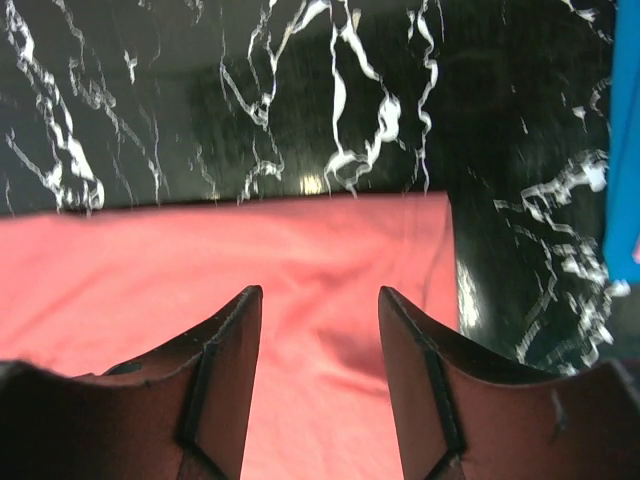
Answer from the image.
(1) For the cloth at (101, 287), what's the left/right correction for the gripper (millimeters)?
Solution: 175 millimeters left
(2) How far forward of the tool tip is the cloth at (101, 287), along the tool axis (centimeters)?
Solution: 9.3 centimeters
